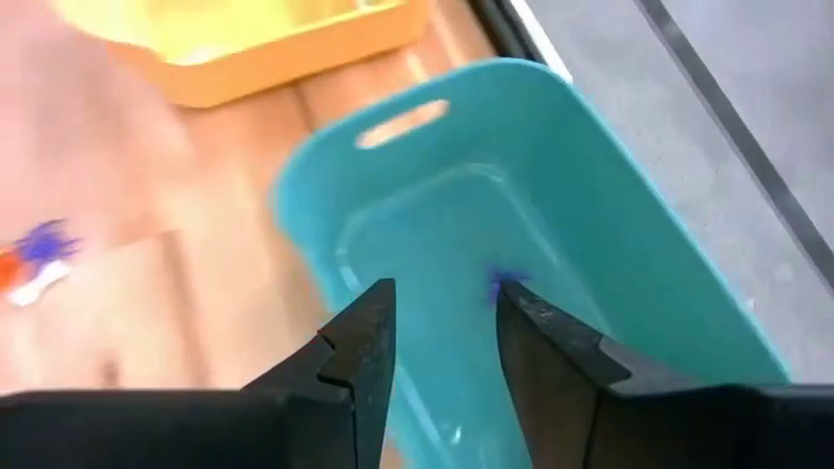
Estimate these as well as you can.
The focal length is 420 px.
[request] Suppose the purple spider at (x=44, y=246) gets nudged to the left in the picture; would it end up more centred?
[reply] no
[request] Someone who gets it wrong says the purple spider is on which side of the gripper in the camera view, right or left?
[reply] right
